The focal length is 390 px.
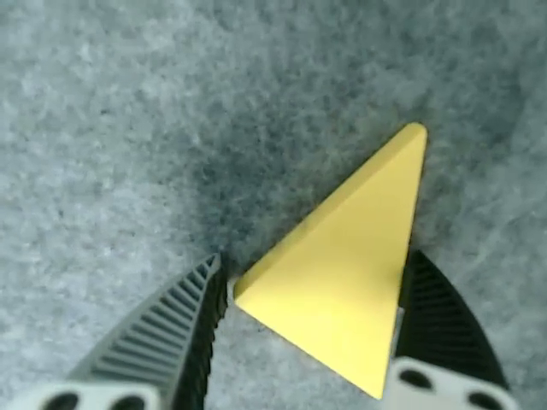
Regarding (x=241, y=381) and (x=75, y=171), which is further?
(x=241, y=381)

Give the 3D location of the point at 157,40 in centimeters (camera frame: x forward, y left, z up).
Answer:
(9.5, 2.8, 4.1)

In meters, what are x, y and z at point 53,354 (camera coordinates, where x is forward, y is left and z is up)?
(0.139, 0.079, -0.053)

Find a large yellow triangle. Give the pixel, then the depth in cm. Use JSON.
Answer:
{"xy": [349, 273], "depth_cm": 12.3}

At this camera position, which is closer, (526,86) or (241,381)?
(526,86)

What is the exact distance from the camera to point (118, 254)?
0.123 m

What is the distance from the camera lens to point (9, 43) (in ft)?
0.302

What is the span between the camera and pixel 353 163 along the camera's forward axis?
11.3cm

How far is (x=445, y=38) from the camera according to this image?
0.098 m

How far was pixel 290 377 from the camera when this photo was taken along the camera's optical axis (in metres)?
0.151

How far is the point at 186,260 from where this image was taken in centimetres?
12.5

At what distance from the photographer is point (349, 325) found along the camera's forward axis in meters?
0.133

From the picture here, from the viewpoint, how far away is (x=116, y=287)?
128mm

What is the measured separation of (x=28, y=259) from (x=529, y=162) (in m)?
0.155

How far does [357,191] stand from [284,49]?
0.043 m

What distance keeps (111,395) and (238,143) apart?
67 mm

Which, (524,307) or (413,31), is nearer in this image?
(413,31)

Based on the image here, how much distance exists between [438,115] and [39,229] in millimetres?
121
